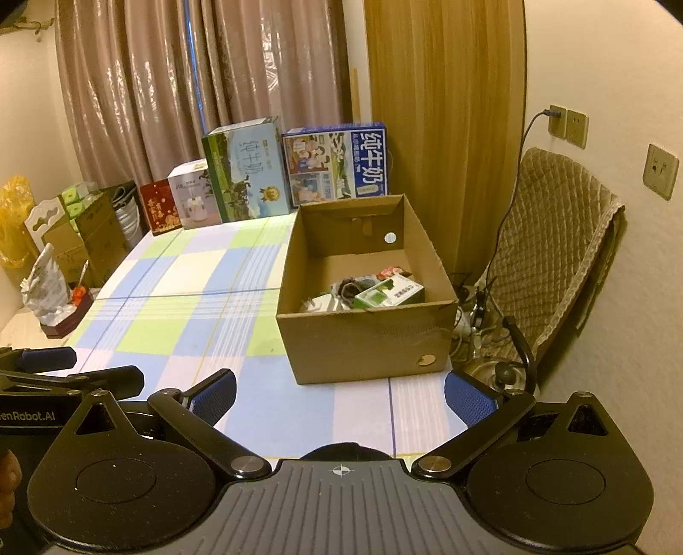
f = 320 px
Roughly how far is the open brown cardboard box near (367, 342) from the spot at pixel (150, 381) in the actual scene? Reply in plain English.

distance from the open brown cardboard box near (367, 342) to the spot at pixel (150, 381) is roughly 14.3 inches

is the open brown cardboard box near (367, 342) behind the spot at pixel (490, 298) depth-wise
Yes or no?

no

In this image, which is closer: the spot at pixel (419, 92) or the spot at pixel (510, 271)? Reply in plain English.

The spot at pixel (419, 92) and the spot at pixel (510, 271) differ in depth, and the closer of them is the spot at pixel (419, 92).

How much distance separates the camera from the spot at pixel (371, 188)? Reply in plain English.

The spot at pixel (371, 188) sits 33.1 inches from the camera.

What's the difference between how far the spot at pixel (150, 381) is and how far the spot at pixel (242, 431) is from the camera? Reply in plain English.

Along the optical axis, the spot at pixel (150, 381) is offset behind the spot at pixel (242, 431) by 2.7 inches.

what's the real distance the spot at pixel (510, 271) to the spot at pixel (242, 431)
Reply in plain English.

The Euclidean distance from the spot at pixel (510, 271) to the spot at pixel (242, 431) measures 34.5 inches.

Depth reading at the spot at pixel (295, 94)? Reply in plain English.

The spot at pixel (295, 94) sits 55.5 inches from the camera.

